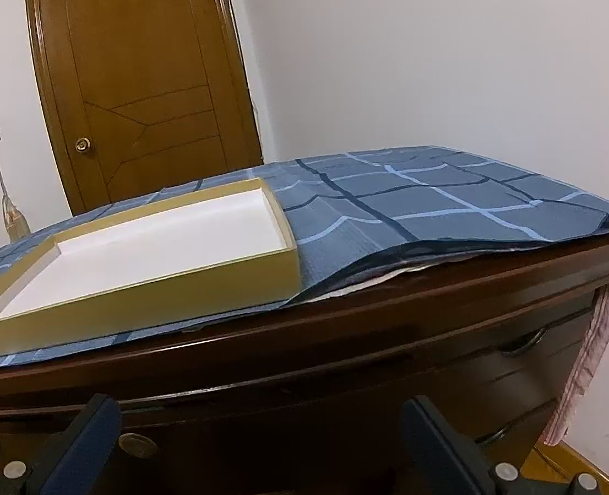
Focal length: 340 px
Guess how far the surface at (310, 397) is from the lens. About 211 mm.
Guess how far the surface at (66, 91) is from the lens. About 1017 mm.
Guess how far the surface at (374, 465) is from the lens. About 247 mm.
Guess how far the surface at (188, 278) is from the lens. About 184 mm.
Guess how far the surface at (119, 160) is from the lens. About 1201 mm.
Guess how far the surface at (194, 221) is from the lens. About 379 mm.
